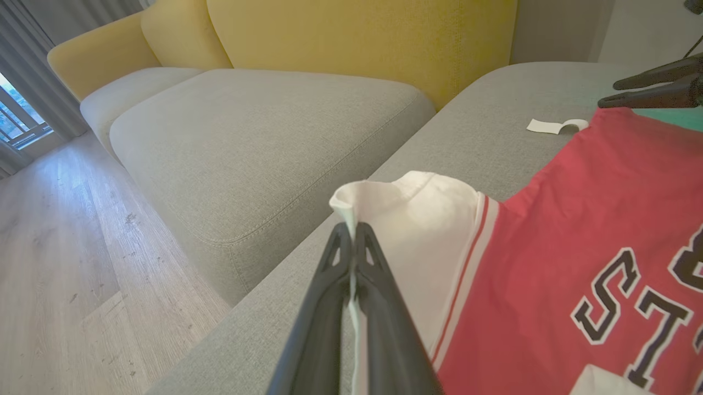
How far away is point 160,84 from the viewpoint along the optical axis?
3.918 ft

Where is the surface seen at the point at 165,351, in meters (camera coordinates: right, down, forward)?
(-0.464, 0.354, 0.647)

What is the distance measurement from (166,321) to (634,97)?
1.01 m

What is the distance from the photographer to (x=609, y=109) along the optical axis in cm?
29.2

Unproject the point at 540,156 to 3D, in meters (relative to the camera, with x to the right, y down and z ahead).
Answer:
(0.198, -0.056, 0.278)

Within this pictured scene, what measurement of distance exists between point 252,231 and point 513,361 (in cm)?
33.5

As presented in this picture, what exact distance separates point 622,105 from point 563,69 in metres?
0.20

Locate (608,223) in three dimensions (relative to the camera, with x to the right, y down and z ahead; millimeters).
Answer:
(195, 11, 197)

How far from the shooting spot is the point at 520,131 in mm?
319

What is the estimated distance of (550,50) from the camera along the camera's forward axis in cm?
67.3

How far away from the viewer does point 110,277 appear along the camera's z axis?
2.903 feet

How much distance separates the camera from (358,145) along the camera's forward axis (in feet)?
1.55

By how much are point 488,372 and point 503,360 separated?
0.038ft

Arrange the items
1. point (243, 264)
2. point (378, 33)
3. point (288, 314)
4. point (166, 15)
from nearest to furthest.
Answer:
point (288, 314) < point (243, 264) < point (378, 33) < point (166, 15)

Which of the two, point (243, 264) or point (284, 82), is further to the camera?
point (284, 82)

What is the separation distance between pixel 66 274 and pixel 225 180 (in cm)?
104.4

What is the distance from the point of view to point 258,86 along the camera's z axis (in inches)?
30.32

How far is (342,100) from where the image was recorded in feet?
1.84

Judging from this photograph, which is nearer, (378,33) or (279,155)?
(279,155)

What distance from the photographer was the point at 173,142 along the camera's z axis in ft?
2.00

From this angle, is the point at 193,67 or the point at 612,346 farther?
the point at 193,67

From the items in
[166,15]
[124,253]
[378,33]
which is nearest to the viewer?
[378,33]

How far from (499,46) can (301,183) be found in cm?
60.5
